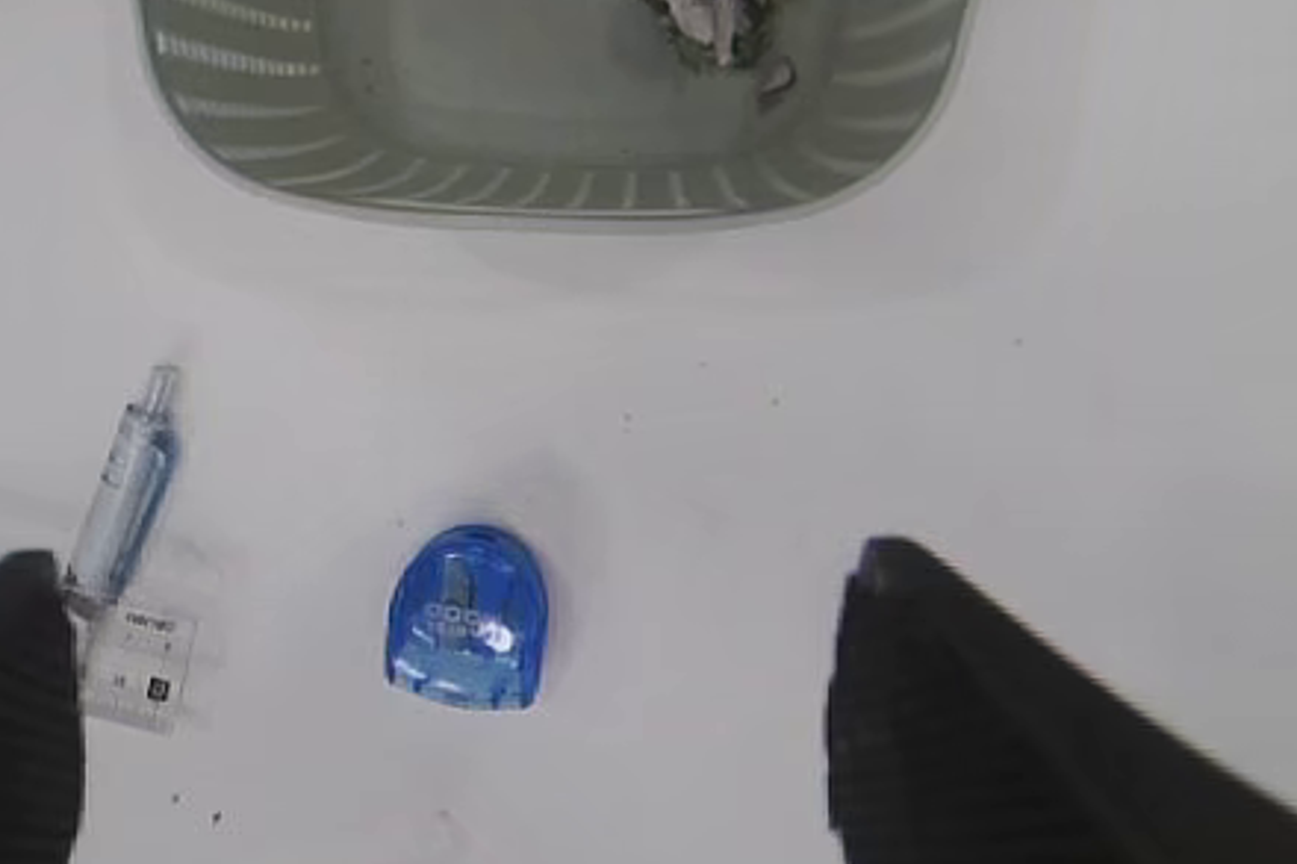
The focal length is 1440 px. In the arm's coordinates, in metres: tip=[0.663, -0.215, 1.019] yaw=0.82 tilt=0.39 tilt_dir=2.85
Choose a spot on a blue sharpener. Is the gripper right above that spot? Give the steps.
Blue sharpener: pixel (470, 620)
Where the gripper would land: (597, 312)
Offset right in the picture ≈ -0.027 m
Offset up in the picture ≈ -0.069 m
Picture right, in the arm's axes = (cos(yaw), sin(yaw)) = (cos(0.82), sin(0.82)) = (0.682, 0.731)
Picture up, in the arm's axes = (-sin(yaw), cos(yaw)) = (-0.731, 0.682)
Move = offset right × picture right + offset up × picture up = -0.027 × (0.682, 0.731) + (-0.069) × (-0.731, 0.682) = (0.032, -0.067) m
Target = tip + move = (0.663, -0.215) + (0.032, -0.067) = (0.695, -0.282) m
Length of the move = √(0.032² + (-0.067)²) = 0.074 m
Lined up (within 0.02 m)? 0.074 ≥ 0.02, so no
